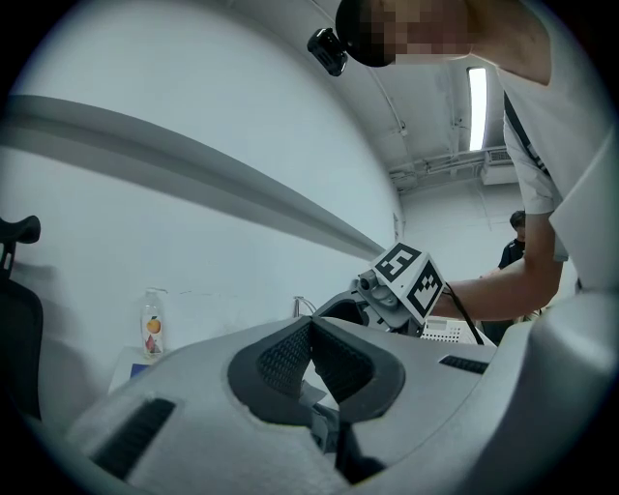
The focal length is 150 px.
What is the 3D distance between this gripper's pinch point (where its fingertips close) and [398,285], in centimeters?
9.6

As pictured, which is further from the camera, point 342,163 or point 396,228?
point 396,228

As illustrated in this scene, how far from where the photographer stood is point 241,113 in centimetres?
46.4

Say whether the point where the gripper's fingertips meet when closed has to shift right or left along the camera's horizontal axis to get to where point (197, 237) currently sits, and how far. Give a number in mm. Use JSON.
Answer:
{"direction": "left", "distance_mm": 446}

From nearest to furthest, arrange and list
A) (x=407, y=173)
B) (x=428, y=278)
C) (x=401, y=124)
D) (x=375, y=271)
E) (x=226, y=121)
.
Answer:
(x=428, y=278), (x=375, y=271), (x=226, y=121), (x=401, y=124), (x=407, y=173)

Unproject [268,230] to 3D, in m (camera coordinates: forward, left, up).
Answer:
(0.726, 0.214, 0.064)

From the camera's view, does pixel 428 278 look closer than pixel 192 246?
Yes

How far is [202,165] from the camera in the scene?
47.8 centimetres

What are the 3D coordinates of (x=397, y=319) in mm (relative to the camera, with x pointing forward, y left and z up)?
(141, -100, -88)

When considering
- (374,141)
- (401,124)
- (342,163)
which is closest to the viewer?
(342,163)

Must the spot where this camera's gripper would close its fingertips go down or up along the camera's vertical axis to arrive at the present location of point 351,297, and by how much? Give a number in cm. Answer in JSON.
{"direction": "down", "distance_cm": 3.3}

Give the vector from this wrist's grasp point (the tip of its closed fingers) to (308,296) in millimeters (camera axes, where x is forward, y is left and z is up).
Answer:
(784, 23, -284)

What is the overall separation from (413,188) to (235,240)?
3600 mm

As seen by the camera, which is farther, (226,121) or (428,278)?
(226,121)

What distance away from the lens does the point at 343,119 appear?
4.031ft

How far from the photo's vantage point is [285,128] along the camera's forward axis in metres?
0.643

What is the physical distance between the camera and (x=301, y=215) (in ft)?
2.943

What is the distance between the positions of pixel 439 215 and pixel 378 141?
1940 mm

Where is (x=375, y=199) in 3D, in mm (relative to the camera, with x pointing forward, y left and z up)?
(1571, -753, 504)

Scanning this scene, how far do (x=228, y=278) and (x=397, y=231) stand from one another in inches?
108.07

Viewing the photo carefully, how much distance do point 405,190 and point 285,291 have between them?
11.339ft

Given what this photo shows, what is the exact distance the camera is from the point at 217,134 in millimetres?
399

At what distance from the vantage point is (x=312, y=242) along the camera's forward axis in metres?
0.966

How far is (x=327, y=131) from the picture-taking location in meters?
0.945

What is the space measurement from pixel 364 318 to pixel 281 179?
1.986 feet

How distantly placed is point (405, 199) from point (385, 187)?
1349 mm

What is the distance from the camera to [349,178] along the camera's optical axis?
3.655 ft
